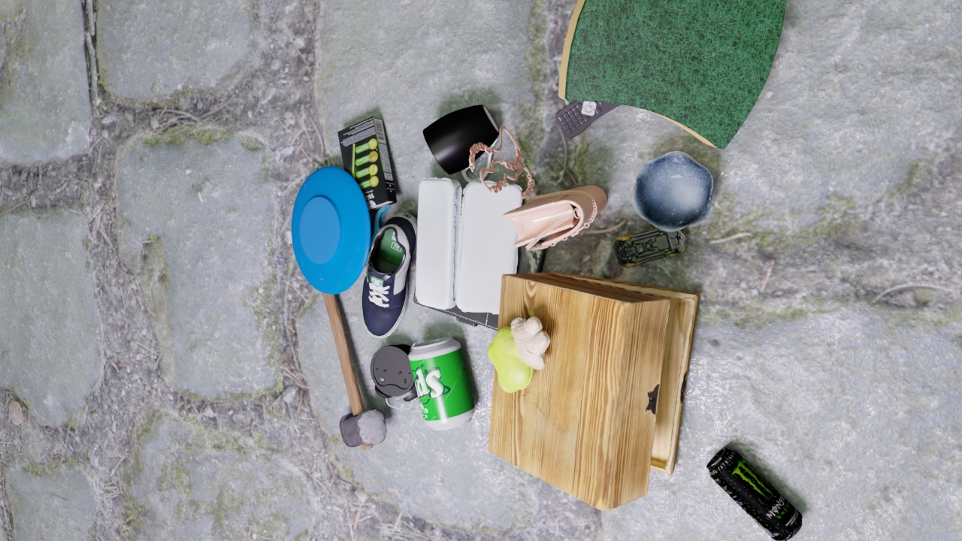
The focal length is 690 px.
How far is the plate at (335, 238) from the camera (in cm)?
120.3
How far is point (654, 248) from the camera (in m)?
0.984
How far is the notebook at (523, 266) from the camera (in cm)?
112.3
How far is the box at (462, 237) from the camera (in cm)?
107.7
